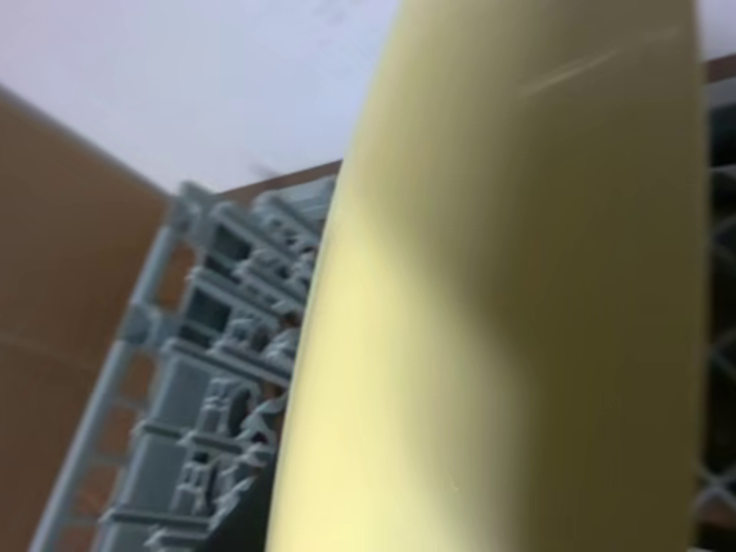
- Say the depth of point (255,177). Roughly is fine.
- 52 centimeters.
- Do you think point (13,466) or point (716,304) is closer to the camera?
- Point (716,304).
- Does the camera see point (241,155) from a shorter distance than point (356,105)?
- No.
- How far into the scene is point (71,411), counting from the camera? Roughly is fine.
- 50 centimeters.
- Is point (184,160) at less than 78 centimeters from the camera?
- Yes.
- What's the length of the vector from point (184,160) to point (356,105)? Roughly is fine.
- 23 centimeters.
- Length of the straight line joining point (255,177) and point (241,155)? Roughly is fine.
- 4 centimeters.
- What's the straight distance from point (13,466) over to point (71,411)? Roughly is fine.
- 7 centimeters.
